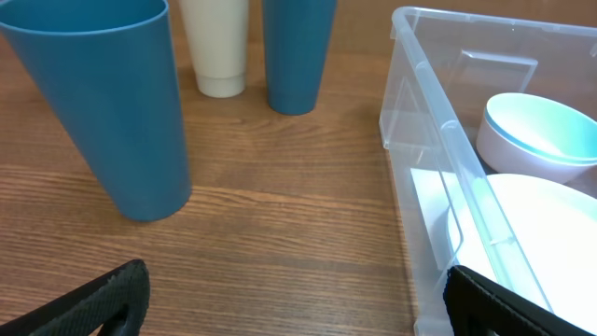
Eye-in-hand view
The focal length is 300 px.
1. How far from the camera would you say the surface at 24,210 is, in meters? Roughly is fine. Number only.
0.26
2. Please verify whether the lens is less than 0.2 meters from the surface at 558,189.
No
3. which is deeper the surface at 573,148 or the surface at 524,227
surface at 573,148
4. distance from camera to the surface at 361,93, in meters? Roughly is fine. Number only.
0.46
